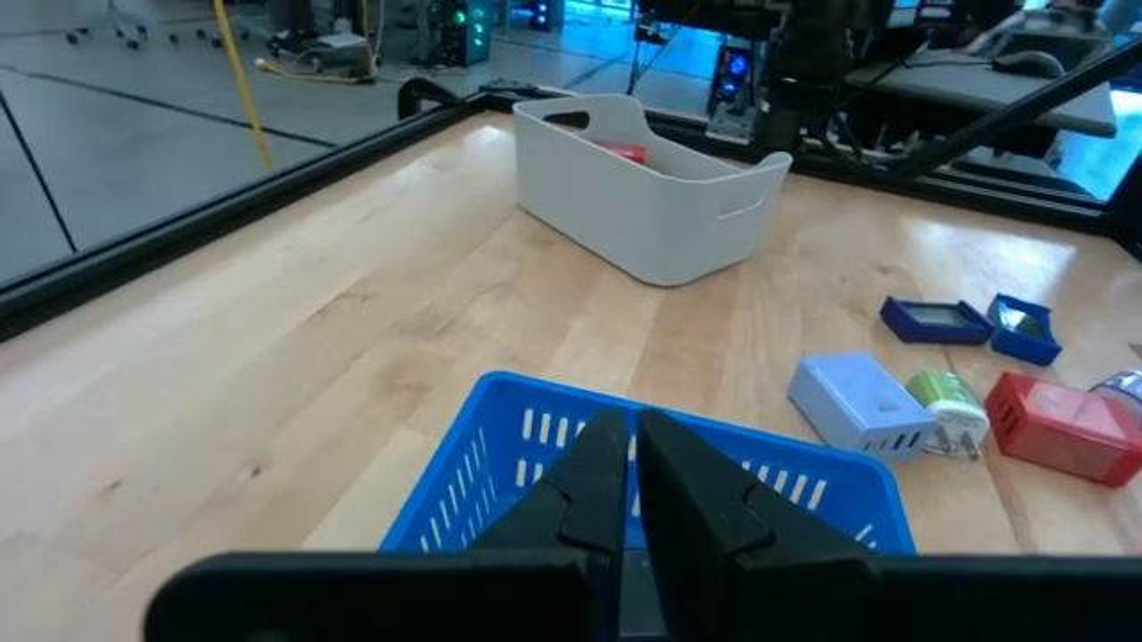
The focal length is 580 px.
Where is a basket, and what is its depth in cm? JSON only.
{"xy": [668, 214], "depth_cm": 37.3}
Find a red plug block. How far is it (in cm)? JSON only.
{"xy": [1064, 428], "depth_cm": 29.5}
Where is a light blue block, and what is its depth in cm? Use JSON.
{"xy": [853, 402], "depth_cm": 29.2}
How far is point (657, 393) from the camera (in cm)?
32.6
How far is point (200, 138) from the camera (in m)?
2.914
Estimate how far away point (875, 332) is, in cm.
40.8
